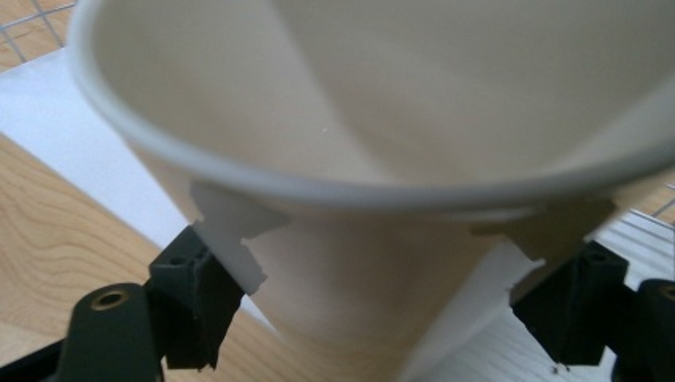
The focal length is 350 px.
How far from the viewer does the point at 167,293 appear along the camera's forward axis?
0.225 feet

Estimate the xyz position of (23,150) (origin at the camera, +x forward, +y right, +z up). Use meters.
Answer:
(0.206, -0.188, 0.024)

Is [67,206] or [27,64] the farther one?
[27,64]

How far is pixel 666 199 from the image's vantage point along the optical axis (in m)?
0.20

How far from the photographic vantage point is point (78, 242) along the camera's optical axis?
0.17 metres

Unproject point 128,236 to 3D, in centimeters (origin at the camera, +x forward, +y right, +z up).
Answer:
(17.3, -10.5, -2.3)

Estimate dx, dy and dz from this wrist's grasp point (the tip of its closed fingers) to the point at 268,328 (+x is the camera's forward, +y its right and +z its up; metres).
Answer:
(0.036, -0.038, -0.053)

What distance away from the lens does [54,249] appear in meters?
0.17

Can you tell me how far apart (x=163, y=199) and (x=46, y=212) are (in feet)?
0.22

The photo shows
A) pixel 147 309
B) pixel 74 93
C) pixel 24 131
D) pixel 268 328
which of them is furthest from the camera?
pixel 74 93

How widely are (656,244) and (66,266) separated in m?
0.28

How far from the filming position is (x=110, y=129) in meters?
0.20

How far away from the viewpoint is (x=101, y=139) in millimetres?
192

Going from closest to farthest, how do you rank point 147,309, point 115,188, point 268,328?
point 147,309, point 268,328, point 115,188

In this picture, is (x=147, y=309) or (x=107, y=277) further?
(x=107, y=277)

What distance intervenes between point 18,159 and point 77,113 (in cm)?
4.2

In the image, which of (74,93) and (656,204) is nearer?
(656,204)

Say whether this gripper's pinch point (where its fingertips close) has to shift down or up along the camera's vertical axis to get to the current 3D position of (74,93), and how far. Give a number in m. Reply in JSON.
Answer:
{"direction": "up", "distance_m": 0.068}

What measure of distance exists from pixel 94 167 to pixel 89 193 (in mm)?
17

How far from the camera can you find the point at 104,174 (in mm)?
177

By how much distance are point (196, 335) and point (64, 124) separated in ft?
0.64

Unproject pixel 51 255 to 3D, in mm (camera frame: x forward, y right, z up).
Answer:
(164, -137, -31)

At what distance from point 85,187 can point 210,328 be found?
145mm

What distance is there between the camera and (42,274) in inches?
6.25

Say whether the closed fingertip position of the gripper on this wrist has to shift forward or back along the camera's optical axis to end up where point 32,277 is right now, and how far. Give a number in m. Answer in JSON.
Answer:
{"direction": "forward", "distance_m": 0.045}

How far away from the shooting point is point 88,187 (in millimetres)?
172

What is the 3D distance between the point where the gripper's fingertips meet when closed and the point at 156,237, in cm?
10.1
